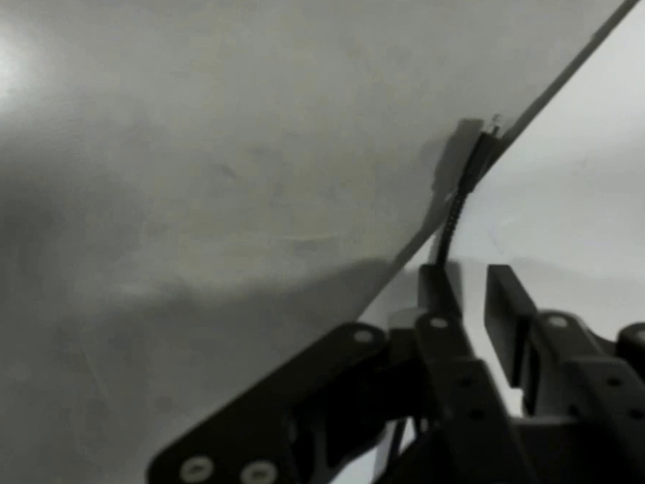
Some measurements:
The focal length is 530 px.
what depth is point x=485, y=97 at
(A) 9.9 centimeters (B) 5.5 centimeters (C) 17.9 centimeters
(C) 17.9 centimeters
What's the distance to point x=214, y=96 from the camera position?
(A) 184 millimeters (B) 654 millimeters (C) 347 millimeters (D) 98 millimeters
(A) 184 millimeters
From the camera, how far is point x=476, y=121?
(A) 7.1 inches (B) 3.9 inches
(A) 7.1 inches
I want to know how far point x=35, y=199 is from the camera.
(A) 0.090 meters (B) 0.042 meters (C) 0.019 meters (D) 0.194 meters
(D) 0.194 meters
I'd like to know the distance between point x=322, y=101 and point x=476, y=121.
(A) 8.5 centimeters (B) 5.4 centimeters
(B) 5.4 centimeters
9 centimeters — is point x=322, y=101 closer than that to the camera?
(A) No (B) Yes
(A) No
